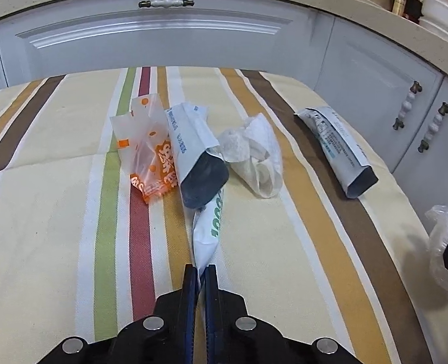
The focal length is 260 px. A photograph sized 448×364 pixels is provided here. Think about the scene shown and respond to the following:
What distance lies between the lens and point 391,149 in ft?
1.620

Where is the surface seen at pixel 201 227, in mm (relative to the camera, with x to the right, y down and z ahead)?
(-11, 22, 128)

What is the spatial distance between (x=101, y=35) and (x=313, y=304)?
23.42 inches

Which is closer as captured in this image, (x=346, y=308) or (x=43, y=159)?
(x=346, y=308)

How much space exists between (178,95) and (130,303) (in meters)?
0.220

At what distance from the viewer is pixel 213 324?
0.078 meters

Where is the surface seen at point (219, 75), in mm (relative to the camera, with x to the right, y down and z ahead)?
(-3, -145, 331)

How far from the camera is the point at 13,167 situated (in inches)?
6.33

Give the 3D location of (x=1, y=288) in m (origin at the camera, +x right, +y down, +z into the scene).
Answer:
(-0.124, 0.056, 0.095)

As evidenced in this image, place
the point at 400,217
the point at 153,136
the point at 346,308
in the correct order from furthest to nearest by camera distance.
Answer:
1. the point at 400,217
2. the point at 153,136
3. the point at 346,308

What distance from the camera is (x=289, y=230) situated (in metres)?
0.156

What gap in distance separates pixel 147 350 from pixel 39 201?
135 mm

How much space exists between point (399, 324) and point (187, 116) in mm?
187

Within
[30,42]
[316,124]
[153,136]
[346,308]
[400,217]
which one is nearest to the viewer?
[346,308]

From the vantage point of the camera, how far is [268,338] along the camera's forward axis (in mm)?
68

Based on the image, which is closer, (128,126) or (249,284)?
(249,284)

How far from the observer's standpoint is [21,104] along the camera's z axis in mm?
240

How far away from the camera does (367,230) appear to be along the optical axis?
0.546ft

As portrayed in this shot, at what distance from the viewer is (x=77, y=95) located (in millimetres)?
257

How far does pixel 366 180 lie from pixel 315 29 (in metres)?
0.642

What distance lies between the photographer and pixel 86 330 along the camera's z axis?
95 mm

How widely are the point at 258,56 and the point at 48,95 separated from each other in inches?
21.39

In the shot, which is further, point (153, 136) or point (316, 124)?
point (316, 124)
